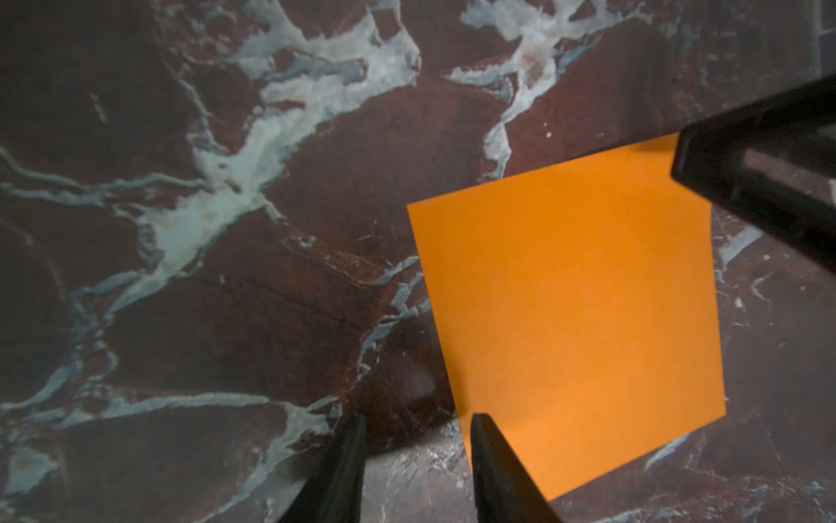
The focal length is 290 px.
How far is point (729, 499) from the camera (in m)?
0.14
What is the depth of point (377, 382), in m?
0.10
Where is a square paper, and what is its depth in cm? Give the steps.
Location: (565, 307)
Edge pixels: (548, 167), (622, 465)
Apparent size = √((622 − 548)² + (465 − 167)²) = 307 px
True size ≈ 12.0 cm
Depth = focal length × true size ÷ apparent size = 290 × 12.0 ÷ 307 = 11.3 cm
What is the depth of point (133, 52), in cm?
7.6
